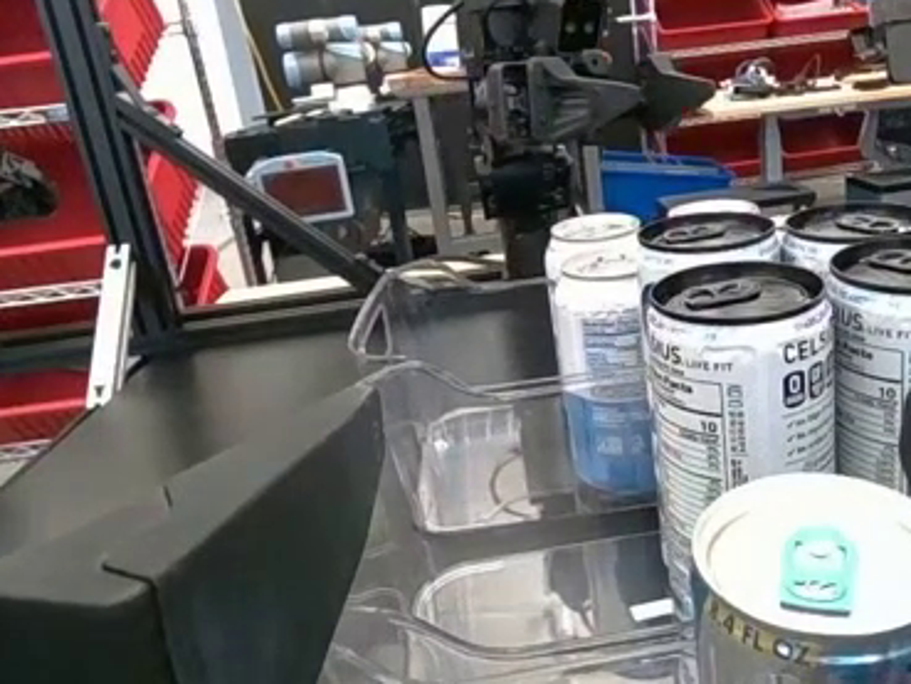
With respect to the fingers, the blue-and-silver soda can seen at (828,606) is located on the right.
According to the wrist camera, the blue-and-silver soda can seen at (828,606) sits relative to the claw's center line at 2 inches down.
